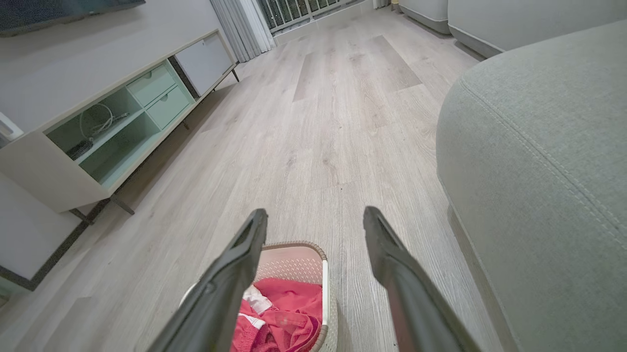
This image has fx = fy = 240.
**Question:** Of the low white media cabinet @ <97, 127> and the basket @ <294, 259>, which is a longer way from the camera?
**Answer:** Probably the low white media cabinet.

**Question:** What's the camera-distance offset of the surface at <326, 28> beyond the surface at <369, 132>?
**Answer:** Approximately 238.9 centimetres.

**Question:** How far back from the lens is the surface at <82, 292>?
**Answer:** Its depth is about 91.9 centimetres.

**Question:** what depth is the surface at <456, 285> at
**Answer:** 50.0 centimetres.

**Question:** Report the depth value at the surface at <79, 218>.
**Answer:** 128.4 centimetres.

